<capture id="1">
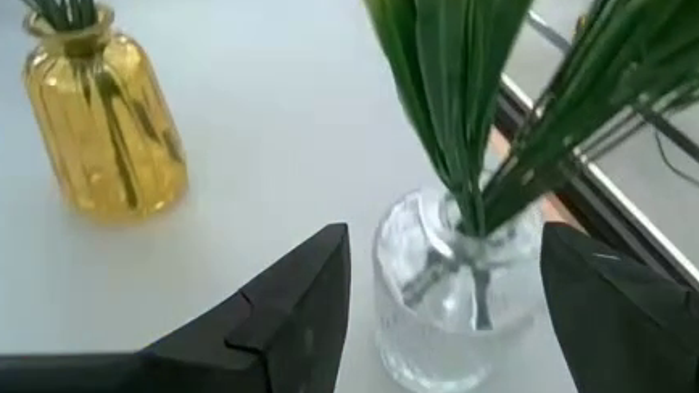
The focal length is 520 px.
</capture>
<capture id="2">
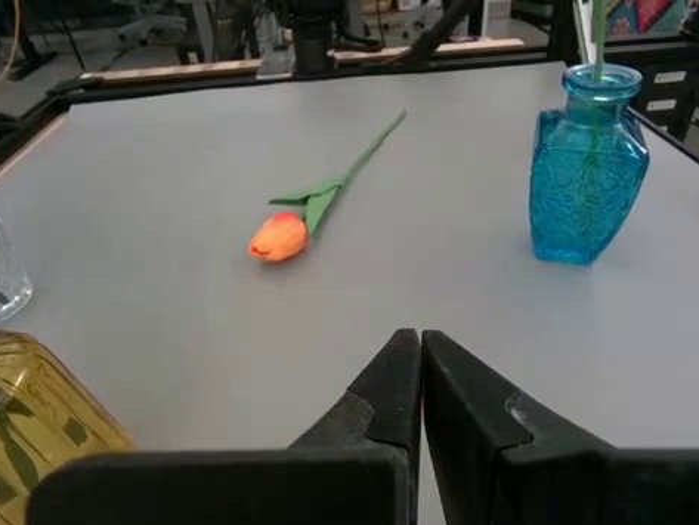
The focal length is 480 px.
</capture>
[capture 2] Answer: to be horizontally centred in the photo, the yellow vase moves right.
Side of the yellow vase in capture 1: left.
